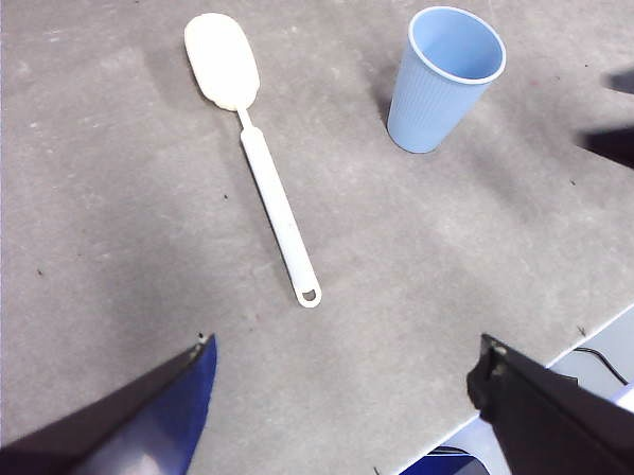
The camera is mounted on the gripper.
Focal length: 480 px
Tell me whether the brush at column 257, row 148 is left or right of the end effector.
Left.

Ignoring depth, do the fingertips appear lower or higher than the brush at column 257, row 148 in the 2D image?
Lower.

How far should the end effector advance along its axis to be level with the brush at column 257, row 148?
Approx. 300 mm.

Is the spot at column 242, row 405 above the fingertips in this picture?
No.

